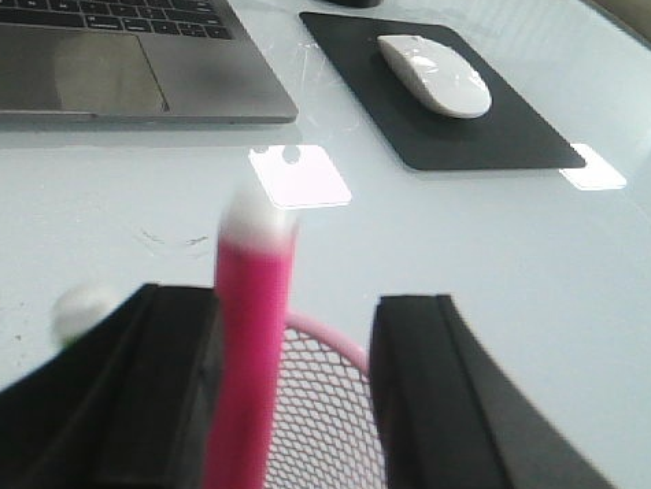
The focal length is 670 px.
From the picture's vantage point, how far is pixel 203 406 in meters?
0.094

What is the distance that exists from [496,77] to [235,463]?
503 millimetres

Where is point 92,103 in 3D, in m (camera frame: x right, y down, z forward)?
(-0.127, -0.077, 0.359)

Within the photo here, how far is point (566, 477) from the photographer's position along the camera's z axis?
0.250 feet

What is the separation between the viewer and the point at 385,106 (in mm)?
472

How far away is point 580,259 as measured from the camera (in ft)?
1.358

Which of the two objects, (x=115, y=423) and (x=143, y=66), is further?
(x=143, y=66)

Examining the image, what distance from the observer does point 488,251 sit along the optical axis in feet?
1.281

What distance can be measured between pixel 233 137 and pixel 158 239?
100mm

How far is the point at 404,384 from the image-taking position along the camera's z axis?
0.091 metres

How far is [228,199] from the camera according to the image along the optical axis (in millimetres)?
351

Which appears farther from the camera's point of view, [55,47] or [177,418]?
[55,47]

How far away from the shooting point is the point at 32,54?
0.373 meters

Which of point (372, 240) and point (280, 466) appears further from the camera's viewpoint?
point (372, 240)

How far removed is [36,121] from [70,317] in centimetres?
12.9

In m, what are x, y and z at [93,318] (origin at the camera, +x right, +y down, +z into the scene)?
(-0.094, 0.030, 0.275)

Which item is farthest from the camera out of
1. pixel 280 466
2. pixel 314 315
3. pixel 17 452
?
pixel 314 315

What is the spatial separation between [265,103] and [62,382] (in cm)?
34.7

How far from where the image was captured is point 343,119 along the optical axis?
0.445 meters

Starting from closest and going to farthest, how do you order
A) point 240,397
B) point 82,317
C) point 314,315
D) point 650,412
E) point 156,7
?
point 240,397, point 82,317, point 314,315, point 650,412, point 156,7

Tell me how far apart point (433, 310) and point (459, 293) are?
0.834ft

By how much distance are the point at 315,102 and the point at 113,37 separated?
138mm

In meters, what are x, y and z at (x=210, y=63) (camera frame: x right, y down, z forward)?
(-0.075, -0.117, 0.427)
